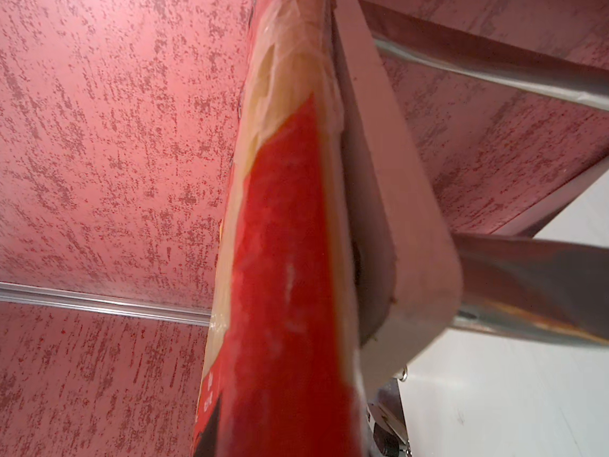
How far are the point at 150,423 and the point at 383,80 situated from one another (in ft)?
3.128

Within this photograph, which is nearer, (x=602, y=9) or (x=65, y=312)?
(x=602, y=9)

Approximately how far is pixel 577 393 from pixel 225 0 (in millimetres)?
418

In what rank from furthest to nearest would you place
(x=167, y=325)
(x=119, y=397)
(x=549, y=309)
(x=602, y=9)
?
(x=167, y=325)
(x=119, y=397)
(x=602, y=9)
(x=549, y=309)

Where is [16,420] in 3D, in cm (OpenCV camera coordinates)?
(-63.3, 39.2, 78.0)

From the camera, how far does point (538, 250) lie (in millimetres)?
110

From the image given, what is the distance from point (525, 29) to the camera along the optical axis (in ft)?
0.921

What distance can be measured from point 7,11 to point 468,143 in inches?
17.38

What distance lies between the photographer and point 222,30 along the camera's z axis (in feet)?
0.896

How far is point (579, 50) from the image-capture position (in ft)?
0.978

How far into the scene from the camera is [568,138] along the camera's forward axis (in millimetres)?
389

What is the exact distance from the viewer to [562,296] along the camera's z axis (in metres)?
0.104

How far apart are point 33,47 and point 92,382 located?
0.796 meters

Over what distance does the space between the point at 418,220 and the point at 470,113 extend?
0.319 meters

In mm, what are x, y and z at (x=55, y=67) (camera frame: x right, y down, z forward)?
(-229, -138, 299)

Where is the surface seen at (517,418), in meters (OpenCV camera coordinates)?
(0.207, 0.173, 0.397)

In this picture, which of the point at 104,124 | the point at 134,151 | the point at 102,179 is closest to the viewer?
the point at 104,124

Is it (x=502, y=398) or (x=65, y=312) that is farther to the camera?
(x=65, y=312)

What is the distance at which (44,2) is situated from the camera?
0.815ft

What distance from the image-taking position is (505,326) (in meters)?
0.100

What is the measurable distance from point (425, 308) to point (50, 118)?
1.387 ft

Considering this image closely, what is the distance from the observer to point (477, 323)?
0.100 m

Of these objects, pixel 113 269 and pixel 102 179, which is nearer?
pixel 102 179
